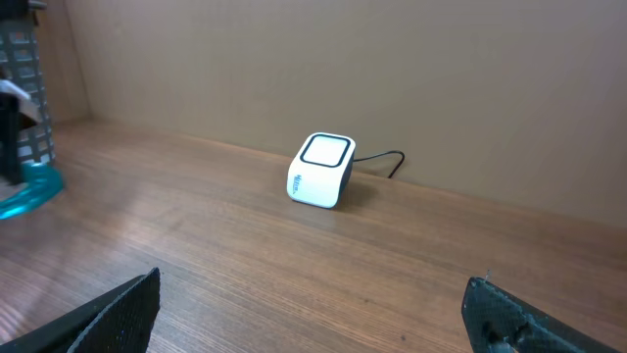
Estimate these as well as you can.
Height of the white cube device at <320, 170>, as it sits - 0.085 meters
